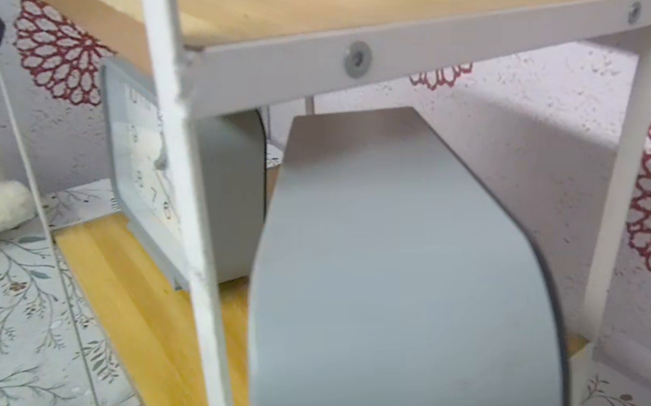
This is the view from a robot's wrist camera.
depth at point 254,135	11.4 inches
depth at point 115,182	16.1 inches
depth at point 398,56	4.9 inches
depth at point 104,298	13.1 inches
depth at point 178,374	11.0 inches
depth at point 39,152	33.7 inches
